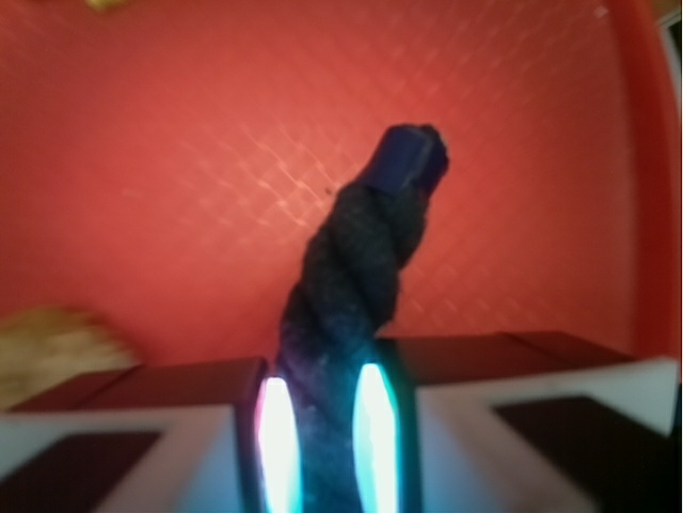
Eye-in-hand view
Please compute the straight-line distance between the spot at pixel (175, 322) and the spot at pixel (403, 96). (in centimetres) 13 cm
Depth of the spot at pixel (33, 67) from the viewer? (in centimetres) 13 cm
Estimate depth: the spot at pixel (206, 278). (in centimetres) 14 cm
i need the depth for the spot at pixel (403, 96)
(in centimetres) 15 cm
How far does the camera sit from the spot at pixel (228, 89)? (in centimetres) 14 cm
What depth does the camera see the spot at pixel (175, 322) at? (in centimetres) 13 cm
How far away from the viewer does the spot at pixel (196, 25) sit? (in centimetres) 14 cm
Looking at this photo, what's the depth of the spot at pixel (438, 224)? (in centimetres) 14 cm
